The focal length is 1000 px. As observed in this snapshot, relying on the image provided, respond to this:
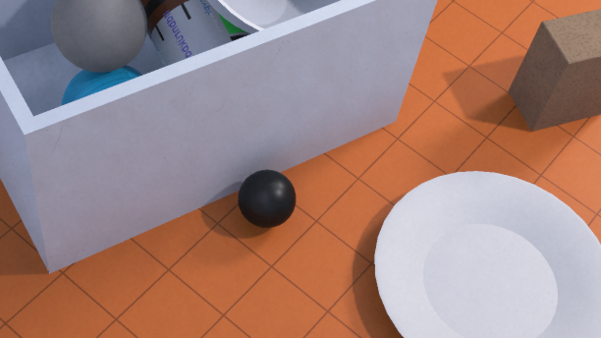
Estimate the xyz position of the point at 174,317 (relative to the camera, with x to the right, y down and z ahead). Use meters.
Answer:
(-0.088, 0.104, 0.699)

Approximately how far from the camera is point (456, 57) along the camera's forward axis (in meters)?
0.864

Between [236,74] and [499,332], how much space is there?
26.8 cm

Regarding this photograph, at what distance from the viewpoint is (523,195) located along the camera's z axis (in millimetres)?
774

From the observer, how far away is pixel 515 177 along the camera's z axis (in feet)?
2.555

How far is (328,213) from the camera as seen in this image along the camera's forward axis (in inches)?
29.97

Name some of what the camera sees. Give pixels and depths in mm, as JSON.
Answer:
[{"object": "plate", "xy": [495, 281], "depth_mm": 742}, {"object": "box", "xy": [574, 67], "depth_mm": 763}, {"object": "ball", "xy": [98, 24], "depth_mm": 671}]

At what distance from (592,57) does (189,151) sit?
0.316m

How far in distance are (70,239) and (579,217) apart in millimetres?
378

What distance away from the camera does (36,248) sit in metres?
0.712

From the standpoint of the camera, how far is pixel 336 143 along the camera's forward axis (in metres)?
0.791

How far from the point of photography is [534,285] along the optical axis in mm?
744

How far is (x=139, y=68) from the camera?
2.662 ft

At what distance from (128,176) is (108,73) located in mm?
95

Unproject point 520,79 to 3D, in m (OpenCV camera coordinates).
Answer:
(0.180, -0.073, 0.825)
